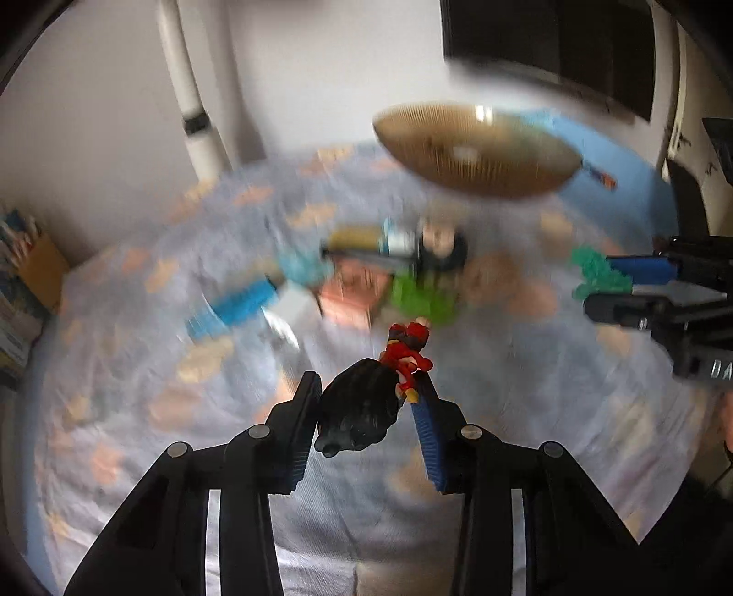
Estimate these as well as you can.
Q1. Depth reading at the spot at pixel 247,341? [centimetres] Return JSON.
A1. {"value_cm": 19.3}

Q2. The spot at pixel 139,295 — depth? [centimetres] Return JSON.
A2. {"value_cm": 24.1}

Q3. Tell me the distance between the spot at pixel 386,219 and the spot at pixel 353,198. [centimetres] Return JSON.
A3. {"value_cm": 5.7}

Q4. I want to know how far the spot at pixel 142,185 is from the camera. [centimetres] Return JSON.
A4. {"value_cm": 30.3}

Q5. Checking: how far is the spot at pixel 273,390 from my camera right now? [centimetres] Return JSON.
A5. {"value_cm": 16.8}

Q6. What distance is the spot at pixel 353,198 from the camera at? [centimetres] Return JSON.
A6. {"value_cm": 29.8}

Q7. How far is the spot at pixel 347,288 from me, looking through this camera? [centimetres] Return JSON.
A7. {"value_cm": 19.1}

